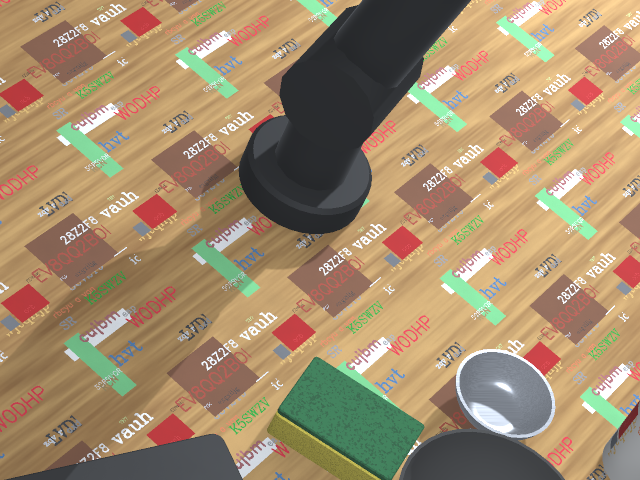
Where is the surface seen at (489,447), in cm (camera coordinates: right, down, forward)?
(13.8, 16.8, 165.0)

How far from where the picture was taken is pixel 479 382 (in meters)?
1.725

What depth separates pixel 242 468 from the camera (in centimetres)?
159.9

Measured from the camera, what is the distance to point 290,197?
5.742 feet

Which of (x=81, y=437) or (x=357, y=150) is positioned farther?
(x=357, y=150)

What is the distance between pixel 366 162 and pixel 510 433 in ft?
0.919

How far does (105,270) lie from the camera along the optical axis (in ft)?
5.511

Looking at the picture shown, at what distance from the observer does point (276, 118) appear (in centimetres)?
180.5

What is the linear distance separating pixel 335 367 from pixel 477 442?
0.449 ft

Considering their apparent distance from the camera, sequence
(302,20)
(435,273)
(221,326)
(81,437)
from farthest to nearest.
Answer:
(302,20) → (435,273) → (221,326) → (81,437)

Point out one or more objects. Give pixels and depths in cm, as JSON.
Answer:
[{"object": "sponge", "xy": [344, 425], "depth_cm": 161.3}]

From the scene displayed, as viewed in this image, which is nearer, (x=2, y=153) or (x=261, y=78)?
(x=2, y=153)

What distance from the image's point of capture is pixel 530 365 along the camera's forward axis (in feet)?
5.660

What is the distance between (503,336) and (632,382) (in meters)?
0.123

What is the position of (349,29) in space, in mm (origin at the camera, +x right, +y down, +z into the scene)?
(24, -171, 1650)

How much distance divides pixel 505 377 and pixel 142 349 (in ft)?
1.038

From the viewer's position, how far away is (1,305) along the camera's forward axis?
5.325ft

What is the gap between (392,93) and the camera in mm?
1680
